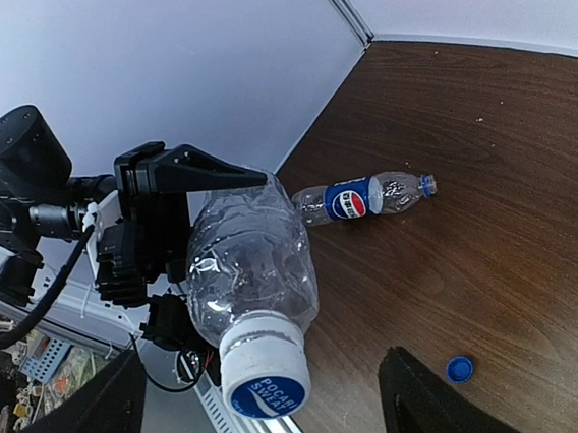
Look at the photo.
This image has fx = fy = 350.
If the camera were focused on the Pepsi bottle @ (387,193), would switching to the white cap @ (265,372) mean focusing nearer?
yes
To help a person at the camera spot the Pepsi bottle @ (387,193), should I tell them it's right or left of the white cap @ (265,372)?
right
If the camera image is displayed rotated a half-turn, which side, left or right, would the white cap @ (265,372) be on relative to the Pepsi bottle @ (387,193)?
right
